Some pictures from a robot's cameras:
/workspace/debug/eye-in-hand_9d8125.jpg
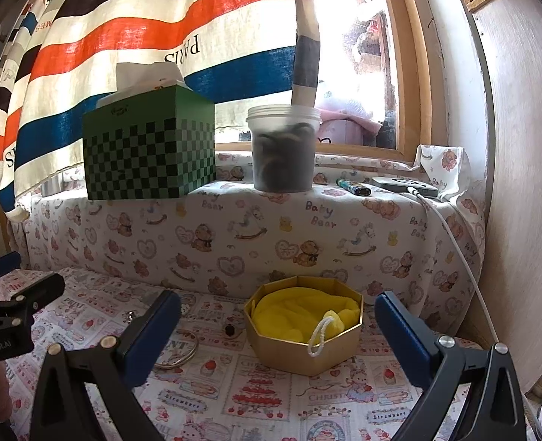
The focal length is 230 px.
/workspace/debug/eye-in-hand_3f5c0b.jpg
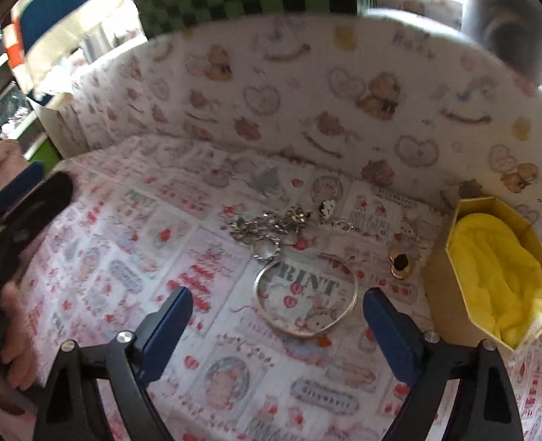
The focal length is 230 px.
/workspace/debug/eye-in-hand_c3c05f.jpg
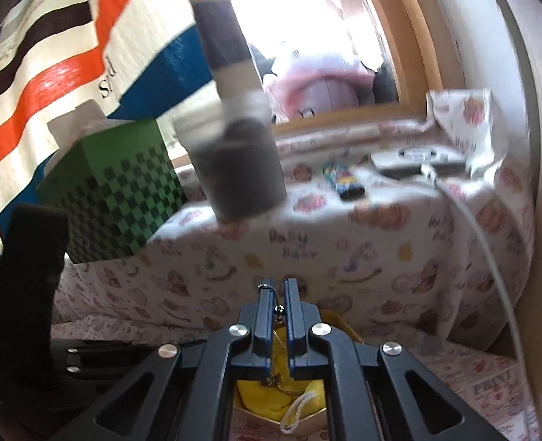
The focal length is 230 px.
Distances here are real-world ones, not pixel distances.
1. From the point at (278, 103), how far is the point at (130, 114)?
217 mm
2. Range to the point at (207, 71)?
180 mm
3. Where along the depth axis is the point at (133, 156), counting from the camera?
218 mm
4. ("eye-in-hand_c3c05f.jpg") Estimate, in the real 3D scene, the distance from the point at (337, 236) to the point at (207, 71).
191 mm
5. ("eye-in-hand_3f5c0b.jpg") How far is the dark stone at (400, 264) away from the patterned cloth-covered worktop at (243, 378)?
131 mm
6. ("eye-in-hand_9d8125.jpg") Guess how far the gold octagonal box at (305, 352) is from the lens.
163 mm
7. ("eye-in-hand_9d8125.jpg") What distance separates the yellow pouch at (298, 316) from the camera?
236 mm
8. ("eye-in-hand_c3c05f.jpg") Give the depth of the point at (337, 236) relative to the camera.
169 mm
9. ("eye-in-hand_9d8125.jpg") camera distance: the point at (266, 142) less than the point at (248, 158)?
yep
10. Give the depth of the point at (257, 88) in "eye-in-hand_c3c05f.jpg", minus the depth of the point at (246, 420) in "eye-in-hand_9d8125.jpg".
55 mm
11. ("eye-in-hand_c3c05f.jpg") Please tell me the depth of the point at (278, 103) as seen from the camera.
312 mm
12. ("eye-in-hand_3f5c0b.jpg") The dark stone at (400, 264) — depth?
144 mm
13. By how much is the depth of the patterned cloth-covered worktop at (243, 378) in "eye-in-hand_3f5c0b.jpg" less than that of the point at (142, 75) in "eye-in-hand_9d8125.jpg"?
141 mm
